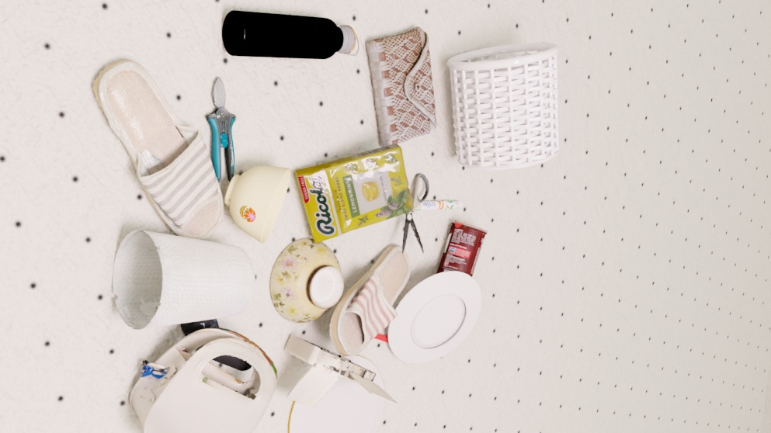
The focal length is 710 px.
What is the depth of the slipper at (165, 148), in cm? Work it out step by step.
Edge pixels: (116, 59), (209, 234)
True size parallel to the image plane ≈ 27.3 cm
Apparent size = √((209 − 116)² + (234 − 59)²) = 198 px
Distance from the camera = focal length × true size ÷ apparent size = 710 × 27.3 ÷ 198 = 97.9 cm
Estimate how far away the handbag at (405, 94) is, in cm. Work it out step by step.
Edge pixels: (395, 33), (409, 139)
True size parallel to the image plane ≈ 18.4 cm
Apparent size = √((409 − 395)² + (139 − 33)²) = 107 px
Distance from the camera = focal length × true size ÷ apparent size = 710 × 18.4 ÷ 107 = 122.1 cm
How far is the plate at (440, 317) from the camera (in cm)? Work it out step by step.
Edge pixels: (390, 322), (476, 322)
True size parallel to the image plane ≈ 16.3 cm
Apparent size = 476 − 390 = 86 px
Distance from the camera = focal length × true size ÷ apparent size = 710 × 16.3 ÷ 86 = 134.6 cm
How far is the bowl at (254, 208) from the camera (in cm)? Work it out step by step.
Edge pixels: (282, 167), (255, 239)
True size parallel to the image plane ≈ 11.5 cm
Apparent size = √((282 − 255)² + (239 − 167)²) = 77 px
Distance from the camera = focal length × true size ÷ apparent size = 710 × 11.5 ÷ 77 = 106.0 cm
